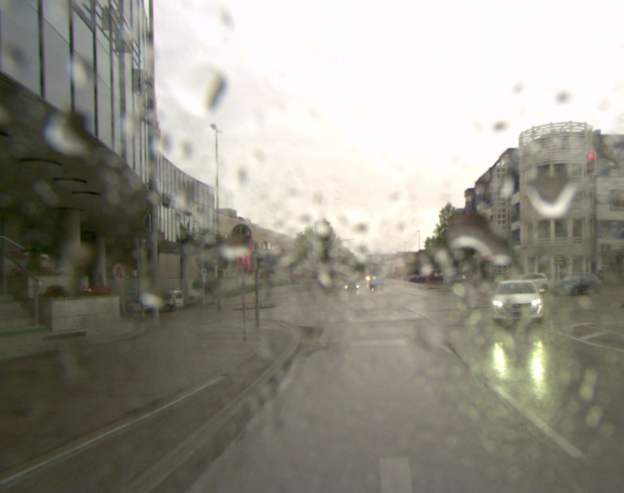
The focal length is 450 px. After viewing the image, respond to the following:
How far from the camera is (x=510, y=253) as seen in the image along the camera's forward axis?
57.7 m

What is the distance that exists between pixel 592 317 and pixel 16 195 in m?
21.8

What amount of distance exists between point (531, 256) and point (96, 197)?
157ft

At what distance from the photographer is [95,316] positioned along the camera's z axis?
40.1 ft

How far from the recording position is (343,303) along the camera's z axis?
101ft

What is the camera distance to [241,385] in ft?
23.9

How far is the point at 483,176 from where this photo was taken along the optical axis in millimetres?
70650

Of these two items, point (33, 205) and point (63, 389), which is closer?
point (63, 389)

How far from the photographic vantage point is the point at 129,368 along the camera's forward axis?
9.24m

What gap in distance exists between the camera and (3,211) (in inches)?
785

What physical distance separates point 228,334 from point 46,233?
2443 cm

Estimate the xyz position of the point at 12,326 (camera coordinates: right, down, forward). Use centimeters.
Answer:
(-617, 176, 1073)

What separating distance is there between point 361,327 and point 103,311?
26.8 ft

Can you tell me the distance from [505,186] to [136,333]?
57.6m

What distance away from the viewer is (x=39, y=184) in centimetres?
1751

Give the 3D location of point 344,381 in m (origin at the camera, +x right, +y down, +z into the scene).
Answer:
(0.63, 2.33, 7.66)

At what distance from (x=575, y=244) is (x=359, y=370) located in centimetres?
4537

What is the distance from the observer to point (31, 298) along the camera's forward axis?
1101cm

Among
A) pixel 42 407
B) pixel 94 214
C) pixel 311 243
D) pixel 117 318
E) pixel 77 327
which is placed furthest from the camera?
pixel 311 243

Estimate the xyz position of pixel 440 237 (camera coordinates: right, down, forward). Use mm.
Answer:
(22087, -1598, 73687)

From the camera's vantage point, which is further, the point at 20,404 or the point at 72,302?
the point at 72,302

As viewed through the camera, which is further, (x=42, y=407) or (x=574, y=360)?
(x=574, y=360)

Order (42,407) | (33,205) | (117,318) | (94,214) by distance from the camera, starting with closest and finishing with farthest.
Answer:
(42,407) → (117,318) → (33,205) → (94,214)
